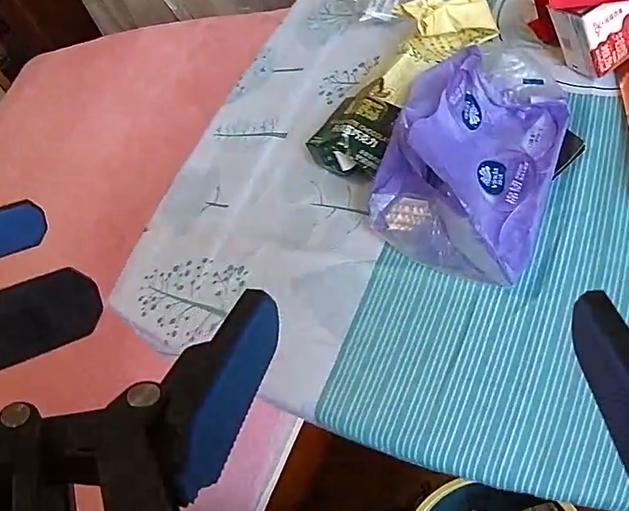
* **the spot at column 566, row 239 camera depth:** 26.1 centimeters
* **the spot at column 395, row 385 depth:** 27.7 centimeters
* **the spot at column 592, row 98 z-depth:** 29.1 centimeters
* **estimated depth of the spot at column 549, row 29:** 31.2 centimeters
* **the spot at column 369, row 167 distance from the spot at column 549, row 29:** 17.9 centimeters
